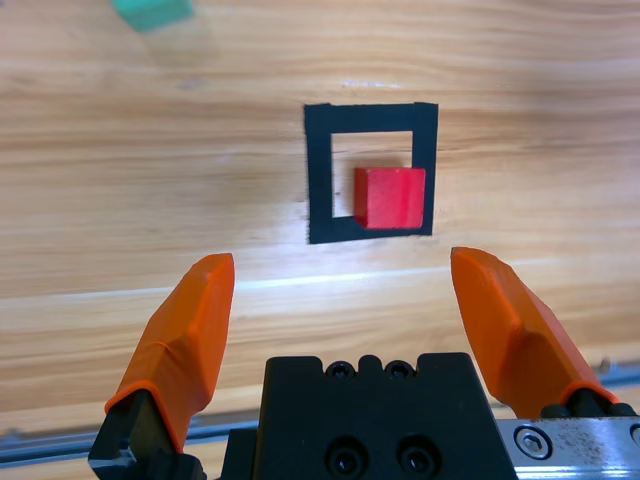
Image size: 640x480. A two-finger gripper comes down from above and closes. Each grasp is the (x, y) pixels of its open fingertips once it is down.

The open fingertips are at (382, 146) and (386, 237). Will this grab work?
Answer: Yes

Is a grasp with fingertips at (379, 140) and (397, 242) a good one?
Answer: Yes

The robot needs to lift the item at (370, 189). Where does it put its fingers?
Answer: [[378, 236], [386, 149]]

